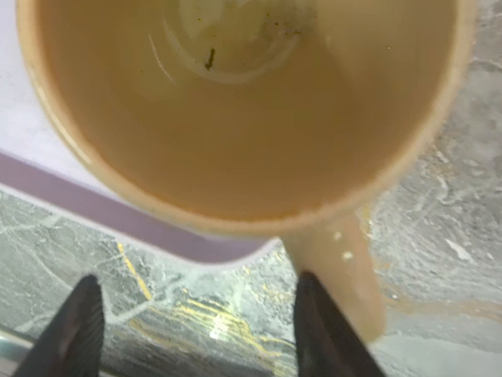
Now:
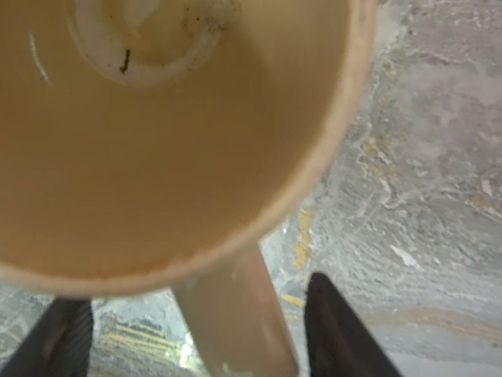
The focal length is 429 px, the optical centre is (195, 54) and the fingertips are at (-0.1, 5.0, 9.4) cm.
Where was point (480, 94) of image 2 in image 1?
out of view
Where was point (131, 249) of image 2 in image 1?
[255, 202]
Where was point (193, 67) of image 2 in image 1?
[271, 66]
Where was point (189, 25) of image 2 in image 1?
[268, 29]
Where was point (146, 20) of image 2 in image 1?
[231, 23]
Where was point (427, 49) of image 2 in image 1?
[485, 58]
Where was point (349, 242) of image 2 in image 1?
[406, 234]
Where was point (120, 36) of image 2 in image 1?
[206, 36]
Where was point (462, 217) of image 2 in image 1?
out of view
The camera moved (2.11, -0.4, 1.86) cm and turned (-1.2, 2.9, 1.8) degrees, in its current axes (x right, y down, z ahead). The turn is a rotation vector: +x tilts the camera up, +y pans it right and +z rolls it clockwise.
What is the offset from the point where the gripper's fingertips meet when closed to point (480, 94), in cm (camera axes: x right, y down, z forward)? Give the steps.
In image 1: out of view, so can't triangulate
Depth ≈ 15.5 cm
Right of the camera = (x − centre x) × depth ÷ focal length = (480 − 195) × 15.5 ÷ 429 = 10.3 cm
Down from the camera = (y − centre y) × depth ÷ focal length = (94 − 54) × 15.5 ÷ 429 = 1.4 cm
From the fingertips = (right, down, depth) − fingertips = (10.3, 1.4, 15.5) − (-0.1, 5.0, 9.4) = (10.4, -3.6, 6.1) cm
Would closing now pinch that exact spot? no
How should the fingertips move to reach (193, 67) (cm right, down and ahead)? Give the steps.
In image 1: (271, 66)
Lens distortion: small
With the camera's turn undone = (271, 66) rotated by (1.2, -2.9, -1.8) degrees = (249, 55)
Shift in x = 249 − 193 = 56 px
Pixels from centre = 249 − 195 = 54 px
Depth = (focal length × move right − pixels from centre × move ahead) ÷ shift = (429 × 2.11 − 54 × 1.86) ÷ 56 = (905.19 − 100.44) ÷ 56 = 804.75 ÷ 56 = 14.4 cm
Right of the camera = (x − centre x) × depth ÷ focal length = (193 − 195) × 14.4 ÷ 429 = -0.1 cm
Down from the camera = (y − centre y) × depth ÷ focal length = (67 − 54) × 14.4 ÷ 429 = 0.4 cm
From the fingertips = (right, down, depth) − fingertips = (-0.1, 0.4, 14.4) − (-0.1, 5.0, 9.4) = (0.0, -4.6, 5.0) cm
Would closing now pinch that exact spot? no
